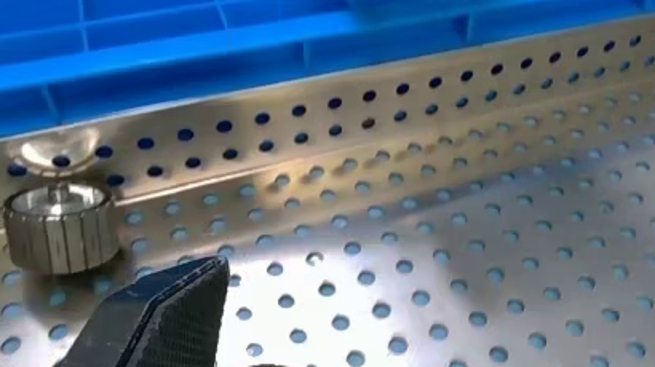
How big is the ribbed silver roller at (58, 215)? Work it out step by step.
True size: about 3.2 cm
Edges: (53, 183), (69, 273)
Size in the image = sqrt((69 - 53)^2 + (273 - 183)^2) = 91 px
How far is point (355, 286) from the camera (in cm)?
22.4
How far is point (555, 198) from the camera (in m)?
0.258
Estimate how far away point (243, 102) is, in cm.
23.4
